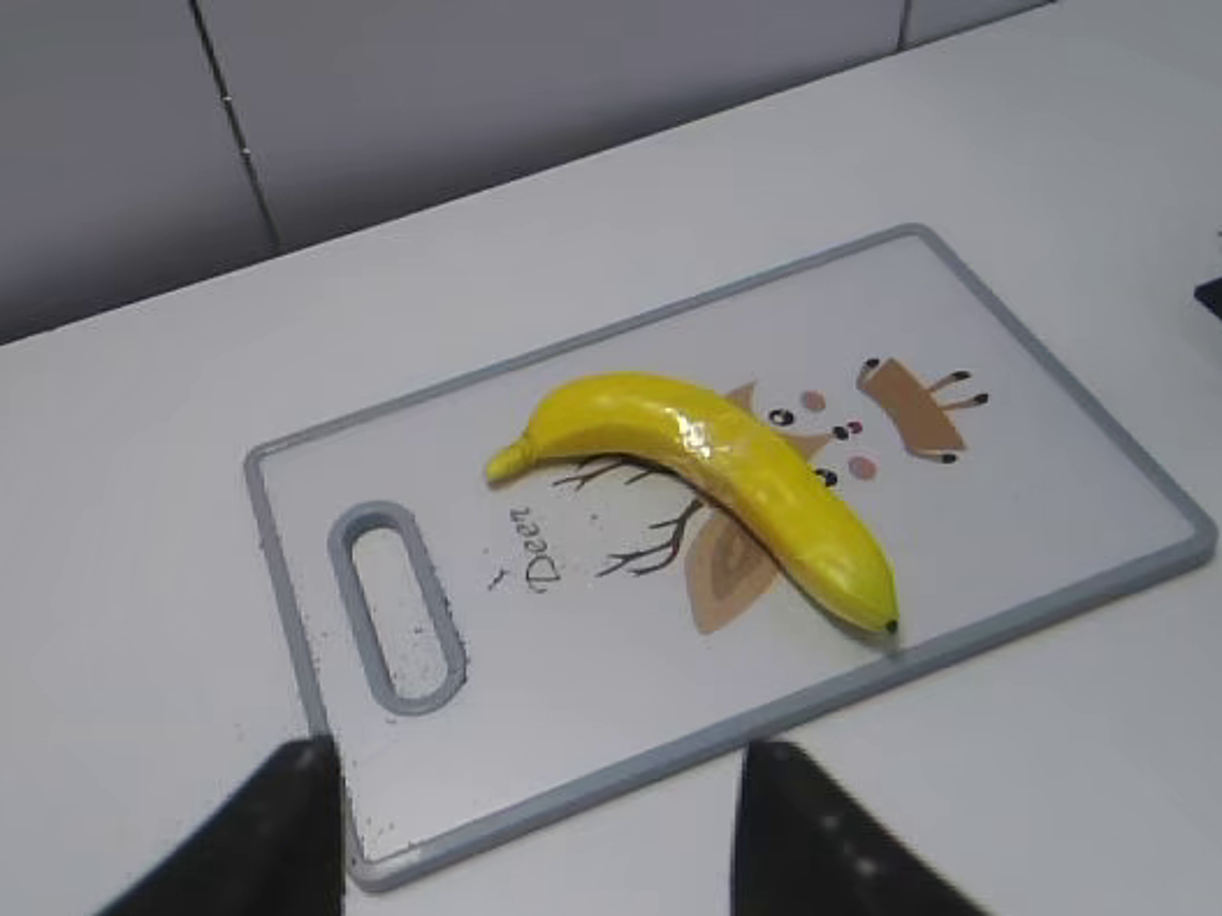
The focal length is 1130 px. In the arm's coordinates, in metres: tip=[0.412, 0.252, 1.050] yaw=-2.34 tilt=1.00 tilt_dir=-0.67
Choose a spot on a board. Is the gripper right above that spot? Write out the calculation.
Board: at (534, 648)
Spot straight below the gripper: below the picture
Error right in the picture ≈ -0.037 m
Error up in the picture ≈ 0.188 m
Picture right, in the arm's axes = (cos(yaw), sin(yaw)) = (cos(-2.34), sin(-2.34)) = (-0.696, -0.718)
Picture up, in the arm's axes = (-sin(yaw), cos(yaw)) = (0.718, -0.696)
Move = error right × picture right + error up × picture up = -0.037 × (-0.696, -0.718) + 0.188 × (0.718, -0.696) = (0.161, -0.104) m
Target = tip + move = (0.412, 0.252) + (0.161, -0.104) = (0.573, 0.148) m
Distance to move = √(0.161² + (-0.104)²) = 0.192 m
Lined up (within 0.02 m)? 0.192 ≥ 0.02, so no
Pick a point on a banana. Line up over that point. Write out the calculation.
Banana: at (657, 418)
Spot straight below the gripper: below the picture
Error right in the picture ≈ 0.019 m
Error up in the picture ≈ 0.279 m
Picture right, in the arm's axes = (cos(yaw), sin(yaw)) = (cos(-2.34), sin(-2.34)) = (-0.696, -0.718)
Picture up, in the arm's axes = (-sin(yaw), cos(yaw)) = (0.718, -0.696)
Move = error right × picture right + error up × picture up = 0.019 × (-0.696, -0.718) + 0.279 × (0.718, -0.696) = (0.187, -0.208) m
Target = tip + move = (0.412, 0.252) + (0.187, -0.208) = (0.599, 0.044) m
Distance to move = √(0.187² + (-0.208)²) = 0.280 m
Lined up before the move (within 0.02 m)? 0.280 ≥ 0.02, so no
